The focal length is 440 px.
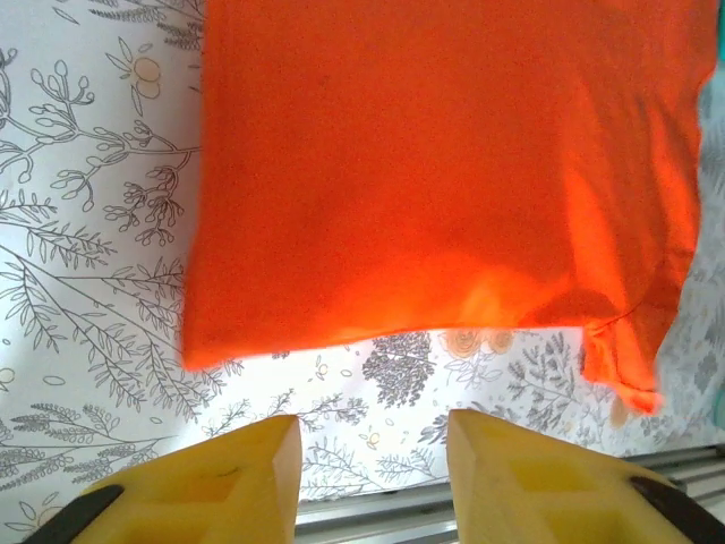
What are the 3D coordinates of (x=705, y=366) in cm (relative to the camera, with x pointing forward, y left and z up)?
(58.2, -45.2, -12.5)

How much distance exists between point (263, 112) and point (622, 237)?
34.6 centimetres

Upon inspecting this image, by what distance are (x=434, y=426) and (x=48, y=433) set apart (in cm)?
22.8

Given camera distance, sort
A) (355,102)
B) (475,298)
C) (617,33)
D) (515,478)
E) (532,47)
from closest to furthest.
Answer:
(515,478) → (355,102) → (475,298) → (532,47) → (617,33)

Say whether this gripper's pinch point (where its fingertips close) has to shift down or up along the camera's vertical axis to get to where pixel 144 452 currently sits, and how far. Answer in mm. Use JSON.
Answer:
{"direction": "down", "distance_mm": 52}

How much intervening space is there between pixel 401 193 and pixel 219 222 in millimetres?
106

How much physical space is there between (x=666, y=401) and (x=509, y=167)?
40.5 cm

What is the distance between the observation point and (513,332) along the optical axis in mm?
354

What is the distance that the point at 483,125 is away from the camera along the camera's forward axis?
0.29 meters

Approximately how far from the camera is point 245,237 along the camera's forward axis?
206 millimetres

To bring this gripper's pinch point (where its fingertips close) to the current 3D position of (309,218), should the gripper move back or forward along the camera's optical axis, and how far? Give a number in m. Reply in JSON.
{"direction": "forward", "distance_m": 0.130}

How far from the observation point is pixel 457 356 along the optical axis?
0.32 m

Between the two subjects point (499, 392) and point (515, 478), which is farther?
point (499, 392)

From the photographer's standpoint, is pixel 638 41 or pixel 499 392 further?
pixel 638 41

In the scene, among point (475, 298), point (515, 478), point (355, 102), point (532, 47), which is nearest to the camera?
point (515, 478)

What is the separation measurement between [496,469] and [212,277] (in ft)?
0.53

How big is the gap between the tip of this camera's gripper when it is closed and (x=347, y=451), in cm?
19.7

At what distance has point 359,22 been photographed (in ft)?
0.79

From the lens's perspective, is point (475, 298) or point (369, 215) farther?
point (475, 298)

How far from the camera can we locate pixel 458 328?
309 mm

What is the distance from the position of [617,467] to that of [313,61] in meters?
0.22

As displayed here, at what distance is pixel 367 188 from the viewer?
0.24 metres

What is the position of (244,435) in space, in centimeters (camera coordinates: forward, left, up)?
(8.2, 2.3, -3.1)

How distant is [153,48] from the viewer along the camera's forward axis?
0.20 metres

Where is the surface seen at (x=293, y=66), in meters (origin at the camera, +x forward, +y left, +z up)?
(0.220, 0.036, 0.103)

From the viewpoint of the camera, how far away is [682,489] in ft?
1.85

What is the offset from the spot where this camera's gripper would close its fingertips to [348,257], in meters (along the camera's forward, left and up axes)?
(0.142, 0.011, 0.042)
